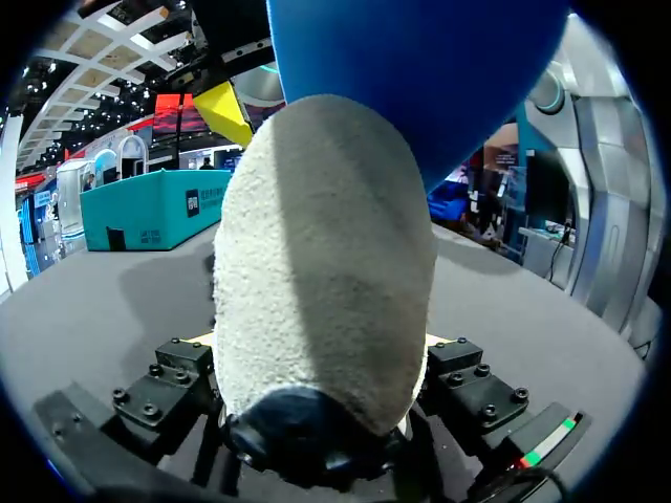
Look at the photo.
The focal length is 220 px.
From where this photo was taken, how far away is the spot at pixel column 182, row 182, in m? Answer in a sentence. The spot at pixel column 182, row 182 sits 0.348 metres from the camera.
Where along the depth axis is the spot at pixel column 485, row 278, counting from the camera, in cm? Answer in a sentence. The estimated depth of the spot at pixel column 485, row 278 from the camera is 24.2 centimetres.
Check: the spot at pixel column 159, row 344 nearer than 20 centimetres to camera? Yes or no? yes
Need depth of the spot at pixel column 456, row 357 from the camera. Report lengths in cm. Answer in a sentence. The estimated depth of the spot at pixel column 456, row 357 from the camera is 6.5 centimetres.
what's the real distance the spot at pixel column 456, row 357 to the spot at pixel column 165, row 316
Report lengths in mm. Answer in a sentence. As the crow flies, the spot at pixel column 456, row 357 to the spot at pixel column 165, row 316 is 215 millimetres.
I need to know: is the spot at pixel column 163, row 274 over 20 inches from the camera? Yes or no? no
